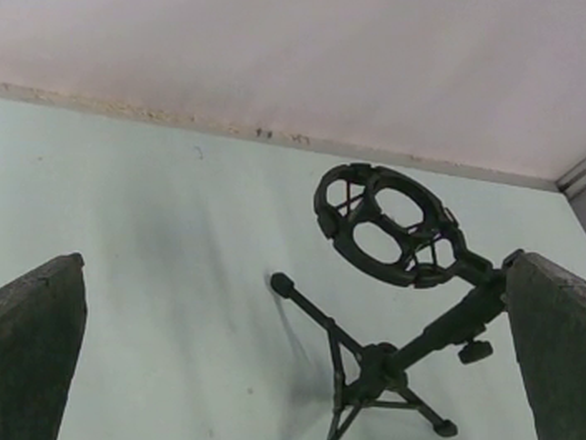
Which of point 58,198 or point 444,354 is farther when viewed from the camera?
point 444,354

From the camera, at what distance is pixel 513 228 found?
2.824 feet

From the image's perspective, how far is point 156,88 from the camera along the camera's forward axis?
25.01 inches

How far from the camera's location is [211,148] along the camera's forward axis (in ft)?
2.143

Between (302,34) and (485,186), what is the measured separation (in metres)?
0.363

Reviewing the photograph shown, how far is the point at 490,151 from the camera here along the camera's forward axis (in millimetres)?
902

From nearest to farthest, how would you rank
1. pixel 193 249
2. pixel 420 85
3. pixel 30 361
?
pixel 30 361
pixel 193 249
pixel 420 85

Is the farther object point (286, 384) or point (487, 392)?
point (487, 392)

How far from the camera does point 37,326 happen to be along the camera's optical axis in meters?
0.123

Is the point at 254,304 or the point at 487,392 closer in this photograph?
the point at 254,304

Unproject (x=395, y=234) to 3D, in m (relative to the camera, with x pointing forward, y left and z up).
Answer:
(0.420, -0.060, -0.008)

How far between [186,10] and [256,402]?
0.309 meters

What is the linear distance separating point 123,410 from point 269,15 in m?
0.335

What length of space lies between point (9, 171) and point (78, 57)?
0.385 feet

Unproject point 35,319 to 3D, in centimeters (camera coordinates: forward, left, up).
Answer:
(12.2, 4.3, -1.7)

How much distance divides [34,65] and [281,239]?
0.253 metres

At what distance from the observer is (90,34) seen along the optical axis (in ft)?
1.847

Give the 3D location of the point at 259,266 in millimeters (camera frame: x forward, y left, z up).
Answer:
(603, 28, -38)

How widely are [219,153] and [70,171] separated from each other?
0.489 feet

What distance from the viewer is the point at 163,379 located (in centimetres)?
49.6

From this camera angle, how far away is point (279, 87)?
26.83 inches

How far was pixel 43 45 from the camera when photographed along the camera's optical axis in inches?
21.99

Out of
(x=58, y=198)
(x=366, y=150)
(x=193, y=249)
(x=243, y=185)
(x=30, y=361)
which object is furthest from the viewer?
(x=366, y=150)
